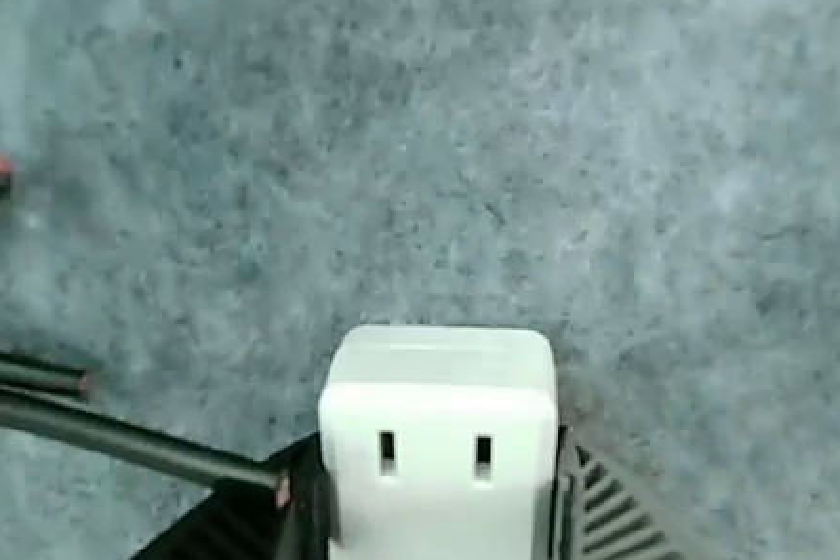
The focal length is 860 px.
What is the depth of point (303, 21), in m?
0.09
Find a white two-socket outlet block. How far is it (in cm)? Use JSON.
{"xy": [439, 416], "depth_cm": 10.5}
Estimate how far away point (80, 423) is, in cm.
10.3
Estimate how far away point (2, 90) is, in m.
0.09
